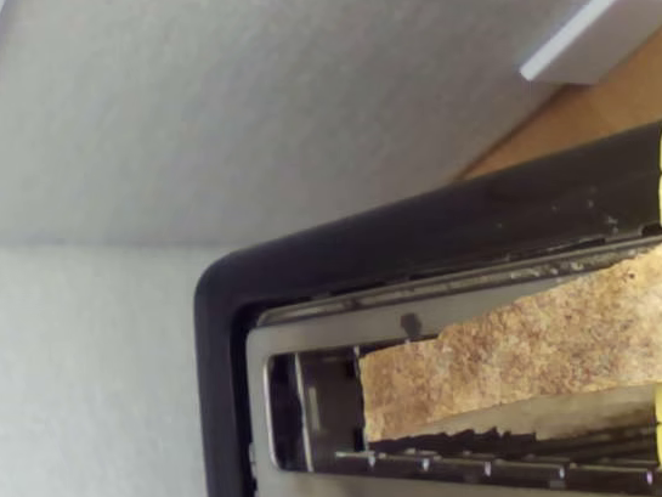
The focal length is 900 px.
**Question:** Pick the farther one: the surface at (63,458) or the surface at (581,60).
**Answer:** The surface at (581,60).

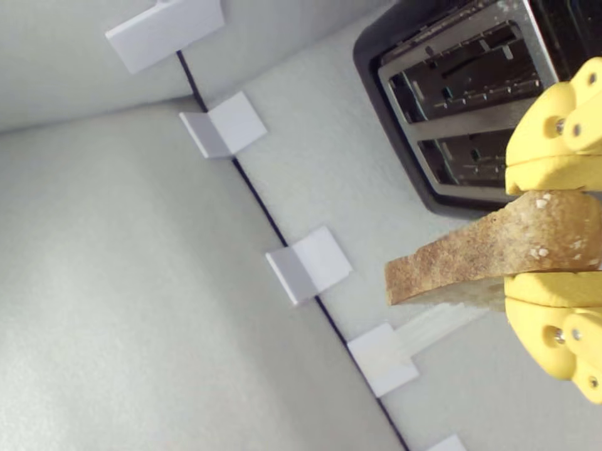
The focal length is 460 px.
**Question:** Pick the farther one: the surface at (295,222) or the toaster seen at (463,75).
**Answer:** The surface at (295,222).

